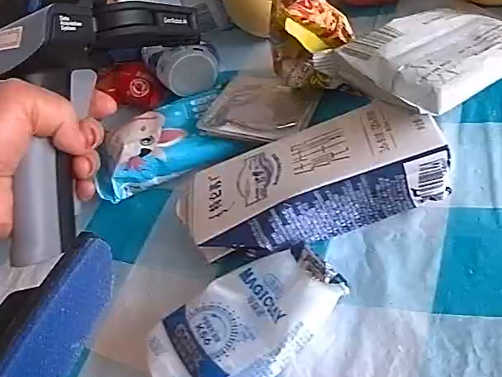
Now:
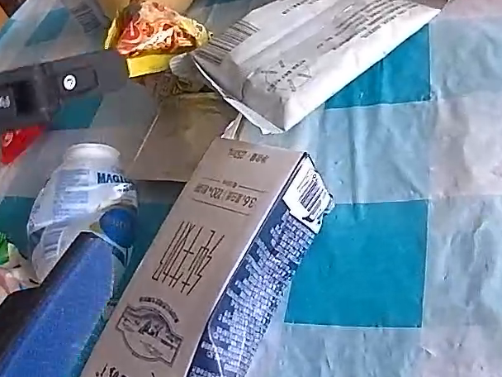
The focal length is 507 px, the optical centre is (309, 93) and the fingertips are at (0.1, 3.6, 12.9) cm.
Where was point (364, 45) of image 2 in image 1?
[500, 55]
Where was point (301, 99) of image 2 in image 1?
[451, 91]
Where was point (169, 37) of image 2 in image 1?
[333, 22]
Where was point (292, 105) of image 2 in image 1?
[444, 95]
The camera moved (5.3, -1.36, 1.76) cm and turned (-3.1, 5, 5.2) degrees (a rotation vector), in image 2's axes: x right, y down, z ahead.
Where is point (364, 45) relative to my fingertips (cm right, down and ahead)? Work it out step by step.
Match in image 1: (500, 55)
Lens distortion: too large to triangulate
Depth by eye ≈ 25.9 cm
Right of the camera = (x − centre x) × depth / focal length = (364 − 309) × 25.9 / 507 = 2.8 cm
Down from the camera = (y − centre y) × depth / focal length = (45 − 93) × 25.9 / 507 = -2.5 cm
Offset = (right, down, depth) − fingertips = (2.8, -2.5, 25.9) − (0.1, 3.6, 12.9) = (2.7, -6.1, 13.0) cm
Would closing now pinch that exact spot? no
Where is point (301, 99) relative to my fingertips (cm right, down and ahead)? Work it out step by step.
Match in image 1: (451, 91)
Lens distortion: small
With the camera's turn undone = (451, 91) rotated by (3.1, -5, -5.2) degrees = (403, 53)
Shift in x = 403 − 301 = 102 px
Pixels from centre = 403 − 309 = 94 px
Depth = (focal length × move right − pixels from centre × move ahead) / shift = (507 × 5.3 − 94 × 1.76) / 102 = (2687.1 − 165.44) / 102 = 2521.66 / 102 = 24.7 cm
Right of the camera = (x − centre x) × depth / focal length = (301 − 309) × 24.7 / 507 = -0.4 cm
Down from the camera = (y − centre y) × depth / focal length = (99 − 93) × 24.7 / 507 = 0.3 cm
Offset = (right, down, depth) − fingertips = (-0.4, 0.3, 24.7) − (0.1, 3.6, 12.9) = (-0.5, -3.3, 11.8) cm
Would closing now pinch that exact spot? no
